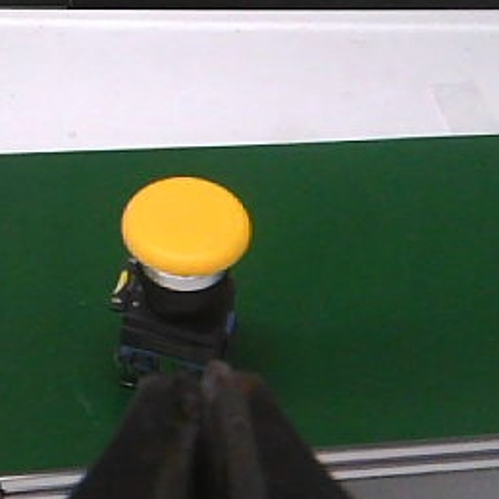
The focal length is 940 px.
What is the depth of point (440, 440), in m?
0.319
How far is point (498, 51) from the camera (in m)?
0.589
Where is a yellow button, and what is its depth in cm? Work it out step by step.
Pixel: (185, 226)
Endpoints: (122, 227), (249, 227)
Size in pixels = 249 - 122 = 127 px
Actual size ~ 3.8 cm
Depth = focal length * actual size / size in pixels = 940 * 3.8 / 127 = 28.1 cm
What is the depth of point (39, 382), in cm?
32.3
